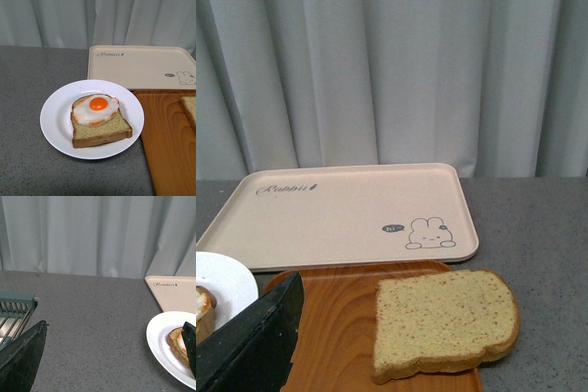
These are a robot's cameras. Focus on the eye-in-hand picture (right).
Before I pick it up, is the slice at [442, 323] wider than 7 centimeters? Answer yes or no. Yes.
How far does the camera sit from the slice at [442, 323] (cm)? 35.4
